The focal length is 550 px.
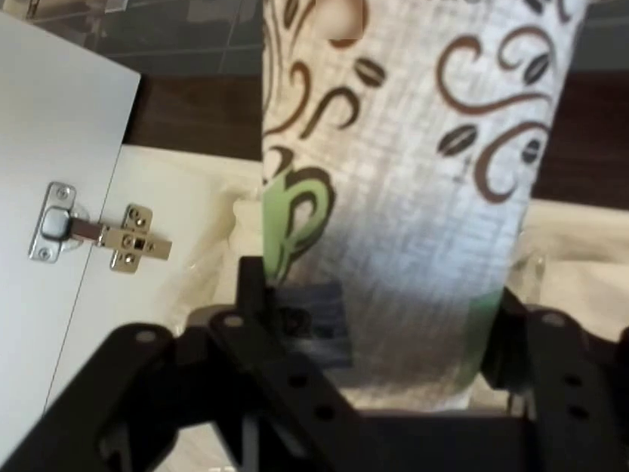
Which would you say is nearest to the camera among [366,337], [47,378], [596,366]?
[596,366]

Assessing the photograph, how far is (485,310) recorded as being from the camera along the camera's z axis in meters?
0.13

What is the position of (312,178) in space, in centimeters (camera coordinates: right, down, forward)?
(-0.1, -1.3, 12.2)

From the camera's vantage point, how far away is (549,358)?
0.11m

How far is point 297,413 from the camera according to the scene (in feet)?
0.29

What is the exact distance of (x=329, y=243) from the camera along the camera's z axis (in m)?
0.12

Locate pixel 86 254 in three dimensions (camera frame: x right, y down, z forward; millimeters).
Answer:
(-171, 14, 400)

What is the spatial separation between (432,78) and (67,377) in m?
0.39

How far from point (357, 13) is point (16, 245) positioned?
33.2 centimetres

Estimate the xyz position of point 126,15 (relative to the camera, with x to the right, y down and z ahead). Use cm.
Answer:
(-38.3, -45.1, 108.9)

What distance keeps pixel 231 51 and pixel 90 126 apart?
0.55 metres

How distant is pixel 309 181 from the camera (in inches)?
4.82

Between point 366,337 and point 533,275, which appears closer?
point 366,337

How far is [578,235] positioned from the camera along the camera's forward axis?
0.842ft

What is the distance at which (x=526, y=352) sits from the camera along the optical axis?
0.11m

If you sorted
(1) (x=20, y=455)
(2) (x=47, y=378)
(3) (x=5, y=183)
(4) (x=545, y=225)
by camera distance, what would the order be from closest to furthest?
(1) (x=20, y=455) < (4) (x=545, y=225) < (3) (x=5, y=183) < (2) (x=47, y=378)

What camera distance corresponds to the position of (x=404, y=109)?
113 mm

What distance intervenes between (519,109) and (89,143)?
0.34 metres

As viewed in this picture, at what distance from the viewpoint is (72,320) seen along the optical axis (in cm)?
40.3

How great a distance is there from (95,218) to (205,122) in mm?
116

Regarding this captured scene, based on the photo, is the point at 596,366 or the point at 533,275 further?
the point at 533,275

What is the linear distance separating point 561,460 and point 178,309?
0.40 m

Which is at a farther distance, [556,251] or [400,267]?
[556,251]
